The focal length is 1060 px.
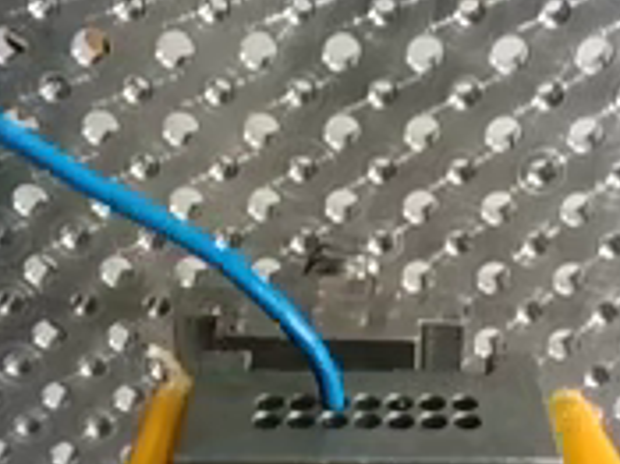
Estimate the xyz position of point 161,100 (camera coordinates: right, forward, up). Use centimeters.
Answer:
(-3.7, 26.5, 3.2)

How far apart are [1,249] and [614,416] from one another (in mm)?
173

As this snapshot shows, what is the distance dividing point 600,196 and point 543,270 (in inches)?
0.97

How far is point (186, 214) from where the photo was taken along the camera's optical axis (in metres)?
0.276

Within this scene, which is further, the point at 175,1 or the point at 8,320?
the point at 8,320

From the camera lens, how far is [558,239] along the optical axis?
273 millimetres

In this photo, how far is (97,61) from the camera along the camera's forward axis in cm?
26.2

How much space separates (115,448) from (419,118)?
0.132m

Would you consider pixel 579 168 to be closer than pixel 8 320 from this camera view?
Yes

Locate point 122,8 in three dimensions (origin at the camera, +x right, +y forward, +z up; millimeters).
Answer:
(-44, 258, 53)

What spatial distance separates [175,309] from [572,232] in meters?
0.107

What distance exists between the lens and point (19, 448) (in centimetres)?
31.2

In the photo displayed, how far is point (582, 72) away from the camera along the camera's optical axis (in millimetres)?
255

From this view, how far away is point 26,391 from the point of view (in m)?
0.304

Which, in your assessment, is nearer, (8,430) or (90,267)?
(90,267)

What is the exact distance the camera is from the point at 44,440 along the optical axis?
0.310 meters

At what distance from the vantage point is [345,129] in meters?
0.266
